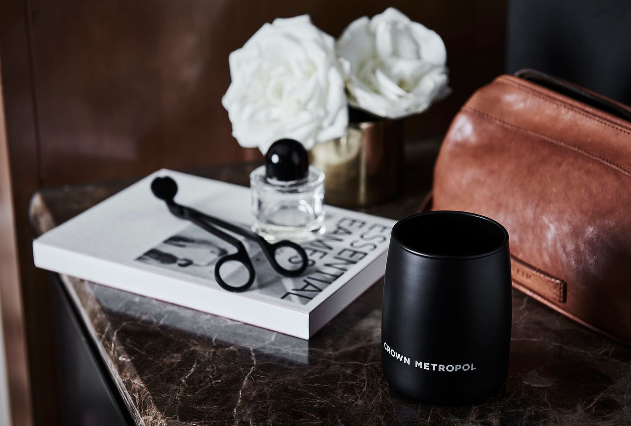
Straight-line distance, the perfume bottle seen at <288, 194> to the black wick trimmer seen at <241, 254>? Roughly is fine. 3 inches
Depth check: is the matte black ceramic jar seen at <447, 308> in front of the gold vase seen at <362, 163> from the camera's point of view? yes
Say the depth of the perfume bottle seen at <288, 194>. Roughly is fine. 31 inches
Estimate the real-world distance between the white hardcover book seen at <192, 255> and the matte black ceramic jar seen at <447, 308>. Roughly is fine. 9 inches
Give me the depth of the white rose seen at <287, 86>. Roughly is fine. 33 inches
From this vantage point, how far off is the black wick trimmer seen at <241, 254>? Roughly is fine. 29 inches
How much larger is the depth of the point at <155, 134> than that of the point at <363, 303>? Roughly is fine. 9 inches
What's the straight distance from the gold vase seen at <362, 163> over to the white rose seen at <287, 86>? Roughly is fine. 4 inches
